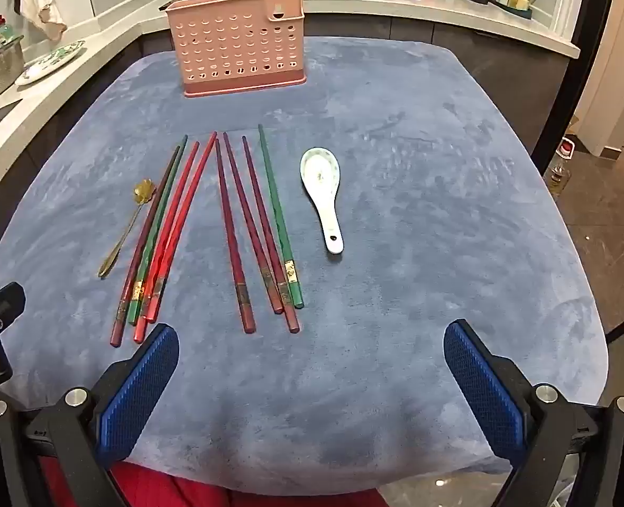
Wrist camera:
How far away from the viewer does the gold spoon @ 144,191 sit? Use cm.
30.8 cm
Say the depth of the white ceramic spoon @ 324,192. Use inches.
11.7 in
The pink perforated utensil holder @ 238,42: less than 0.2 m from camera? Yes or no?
No
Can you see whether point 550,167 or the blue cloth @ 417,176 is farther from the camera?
Point 550,167
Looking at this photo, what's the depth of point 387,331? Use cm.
23.1 cm
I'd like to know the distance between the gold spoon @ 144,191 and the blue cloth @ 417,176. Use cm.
28.6 cm
